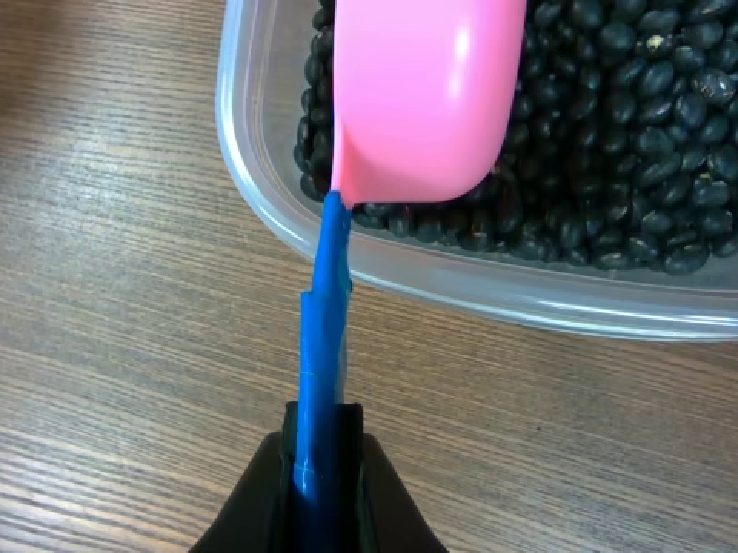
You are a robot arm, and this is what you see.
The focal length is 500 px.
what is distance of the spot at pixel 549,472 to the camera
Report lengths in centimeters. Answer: Around 18.9 cm.
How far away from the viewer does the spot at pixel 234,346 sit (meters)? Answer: It's roughly 0.194 m from the lens.
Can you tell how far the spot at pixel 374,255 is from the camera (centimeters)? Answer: 12.0 cm.
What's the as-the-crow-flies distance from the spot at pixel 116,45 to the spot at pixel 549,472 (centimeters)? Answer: Roughly 23.7 cm.
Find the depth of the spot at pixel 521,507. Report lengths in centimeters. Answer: Maybe 19.0 cm.
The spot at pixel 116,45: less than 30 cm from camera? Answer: yes
